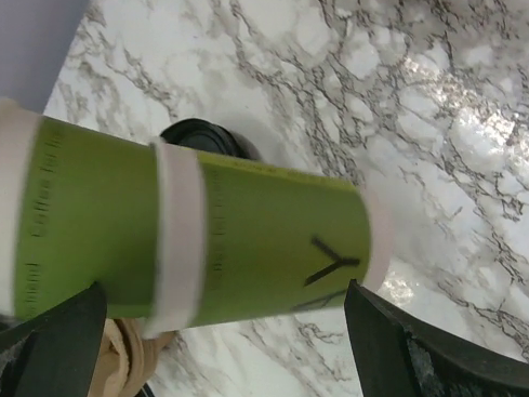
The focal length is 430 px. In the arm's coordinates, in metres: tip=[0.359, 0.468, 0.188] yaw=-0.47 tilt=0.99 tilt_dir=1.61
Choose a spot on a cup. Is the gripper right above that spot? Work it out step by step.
Cup: at (192, 237)
Where the gripper would land: (256, 287)
Gap right in the image ~ -0.010 m
Gap up in the image ~ 0.021 m
Image right, in the arm's axes = (cos(yaw), sin(yaw)) = (cos(-0.47), sin(-0.47)) = (0.892, -0.453)
Image up, in the arm's axes = (-sin(yaw), cos(yaw)) = (0.453, 0.892)
Move = gap right * image right + gap up * image up = -0.010 * (0.892, -0.453) + 0.021 * (0.453, 0.892) = (0.001, 0.023) m
New position = tip + move = (0.359, 0.468) + (0.001, 0.023) = (0.360, 0.491) m
Length of the move = sqrt(0.001**2 + 0.023**2) = 0.023 m
Lined up (within 0.02 m)? 0.023 >= 0.02, so no
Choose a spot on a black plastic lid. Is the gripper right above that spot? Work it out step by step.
Black plastic lid: at (192, 133)
Where the gripper would land: (256, 287)
Gap right in the image ~ -0.138 m
Gap up in the image ~ 0.093 m
Image right, in the arm's axes = (cos(yaw), sin(yaw)) = (cos(-0.47), sin(-0.47)) = (0.892, -0.453)
Image up, in the arm's axes = (-sin(yaw), cos(yaw)) = (0.453, 0.892)
Move = gap right * image right + gap up * image up = -0.138 * (0.892, -0.453) + 0.093 * (0.453, 0.892) = (-0.081, 0.145) m
New position = tip + move = (0.359, 0.468) + (-0.081, 0.145) = (0.278, 0.613) m
Length of the move = sqrt((-0.081)**2 + 0.145**2) = 0.166 m
Lined up (within 0.02 m)? 0.166 >= 0.02, so no
